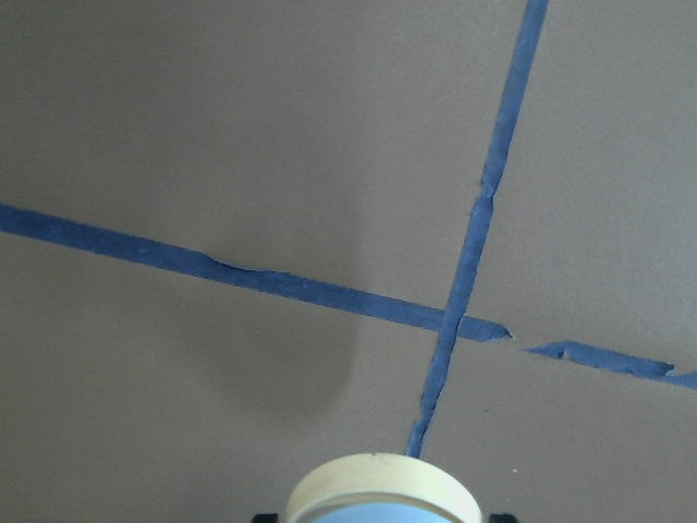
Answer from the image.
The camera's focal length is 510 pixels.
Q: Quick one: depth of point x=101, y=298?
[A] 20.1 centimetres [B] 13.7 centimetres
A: A
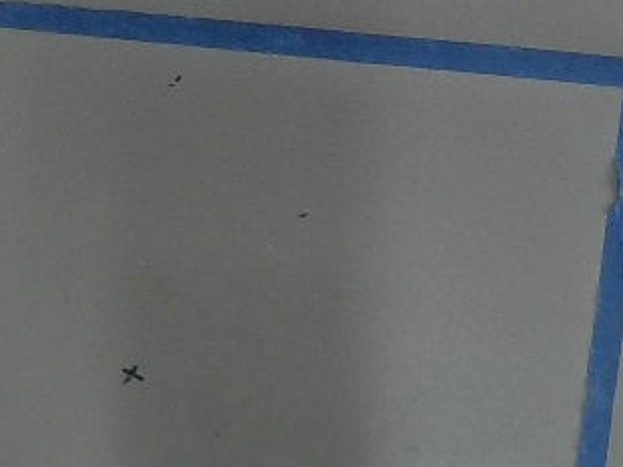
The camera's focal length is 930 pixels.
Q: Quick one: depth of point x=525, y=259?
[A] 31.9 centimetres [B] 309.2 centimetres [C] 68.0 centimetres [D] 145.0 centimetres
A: A
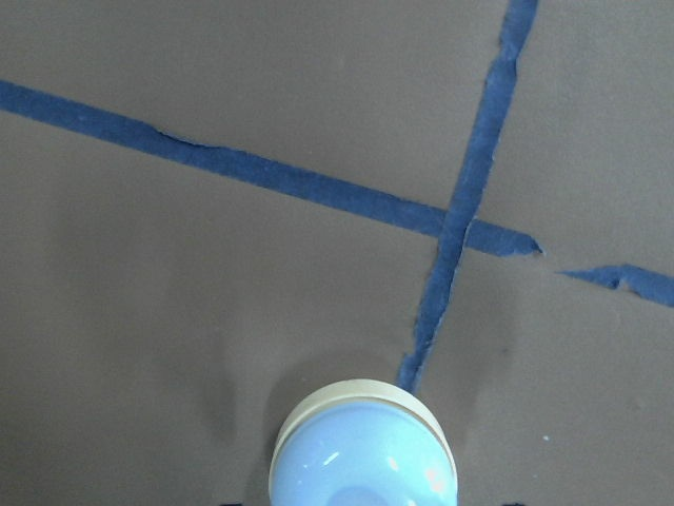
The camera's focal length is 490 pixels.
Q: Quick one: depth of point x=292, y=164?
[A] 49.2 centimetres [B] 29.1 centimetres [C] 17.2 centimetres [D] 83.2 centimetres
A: C
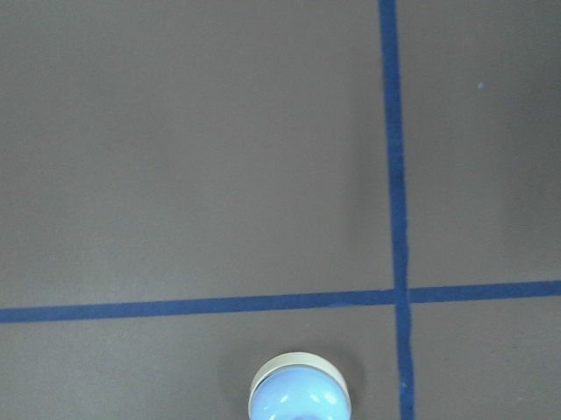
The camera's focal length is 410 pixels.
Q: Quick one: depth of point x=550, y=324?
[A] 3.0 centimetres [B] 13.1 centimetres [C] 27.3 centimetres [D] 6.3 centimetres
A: C
